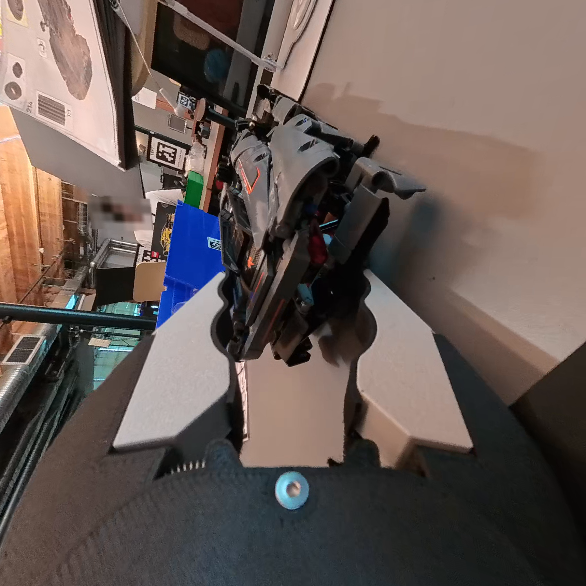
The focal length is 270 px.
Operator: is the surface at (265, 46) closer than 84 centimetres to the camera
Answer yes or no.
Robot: yes
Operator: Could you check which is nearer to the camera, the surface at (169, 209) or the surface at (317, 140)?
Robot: The surface at (317, 140).
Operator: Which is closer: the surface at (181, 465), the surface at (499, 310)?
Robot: The surface at (181, 465) is nearer.
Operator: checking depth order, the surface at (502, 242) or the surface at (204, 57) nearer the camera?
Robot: Closer: the surface at (502, 242)
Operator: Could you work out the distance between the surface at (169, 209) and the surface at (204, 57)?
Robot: Close to 103.3 centimetres.
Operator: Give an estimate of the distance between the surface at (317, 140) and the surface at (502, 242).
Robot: Looks like 7.7 centimetres.
